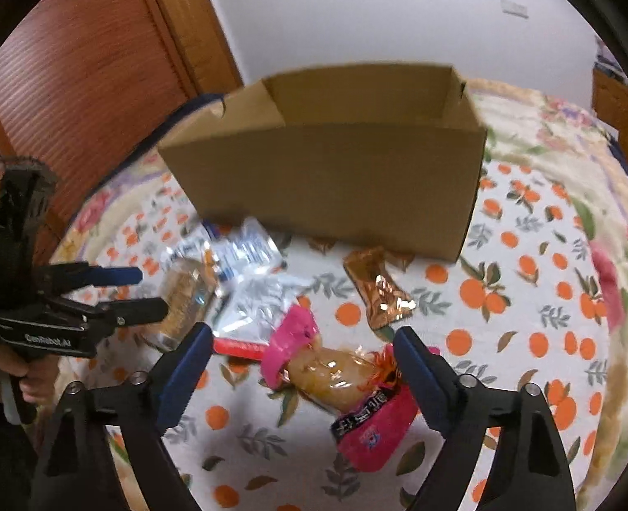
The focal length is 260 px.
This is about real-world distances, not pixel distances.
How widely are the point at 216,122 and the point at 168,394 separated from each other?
0.333m

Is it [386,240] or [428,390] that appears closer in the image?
[428,390]

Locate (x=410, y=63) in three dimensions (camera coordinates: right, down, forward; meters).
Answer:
(0.132, -0.256, 0.252)

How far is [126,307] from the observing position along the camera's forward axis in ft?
0.429

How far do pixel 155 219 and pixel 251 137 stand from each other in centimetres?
29.8

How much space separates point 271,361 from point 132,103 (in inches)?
35.98

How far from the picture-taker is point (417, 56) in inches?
43.08

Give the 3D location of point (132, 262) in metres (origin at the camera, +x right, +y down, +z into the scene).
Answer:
(-0.267, 0.011, 0.308)

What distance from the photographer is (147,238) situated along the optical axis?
340mm

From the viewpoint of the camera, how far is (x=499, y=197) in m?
0.235

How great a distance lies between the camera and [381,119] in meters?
0.337

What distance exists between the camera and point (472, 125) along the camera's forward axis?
129mm

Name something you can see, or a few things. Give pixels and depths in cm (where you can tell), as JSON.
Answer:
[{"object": "wooden door", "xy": [82, 107]}, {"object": "pink-wrapped snack", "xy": [343, 380], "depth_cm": 13.3}]

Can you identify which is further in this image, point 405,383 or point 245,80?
point 245,80

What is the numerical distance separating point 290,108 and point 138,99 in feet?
2.140

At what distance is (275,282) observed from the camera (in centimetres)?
21.5

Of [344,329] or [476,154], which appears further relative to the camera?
[344,329]

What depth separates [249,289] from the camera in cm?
20.4
